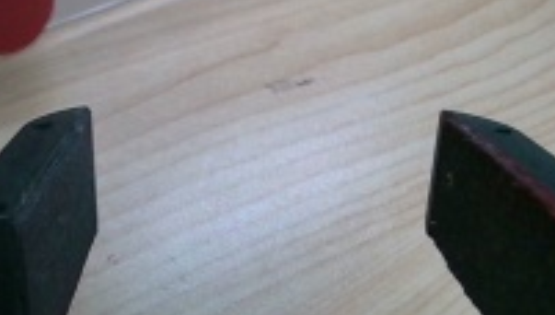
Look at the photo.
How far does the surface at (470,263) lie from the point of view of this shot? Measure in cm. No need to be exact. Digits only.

10

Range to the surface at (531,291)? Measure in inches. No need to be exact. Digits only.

3

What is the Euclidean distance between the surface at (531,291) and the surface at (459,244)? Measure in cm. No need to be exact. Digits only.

2

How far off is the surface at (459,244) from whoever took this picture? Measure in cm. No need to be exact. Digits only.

10

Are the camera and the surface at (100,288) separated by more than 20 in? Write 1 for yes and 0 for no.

0

